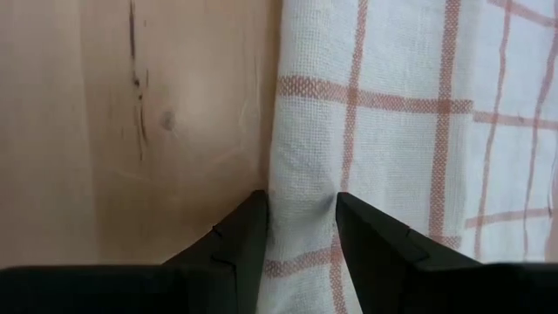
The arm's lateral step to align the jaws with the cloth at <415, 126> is 5.4 cm to the right.
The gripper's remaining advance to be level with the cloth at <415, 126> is 3.4 cm.
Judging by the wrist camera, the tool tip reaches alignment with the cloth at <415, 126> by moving up.
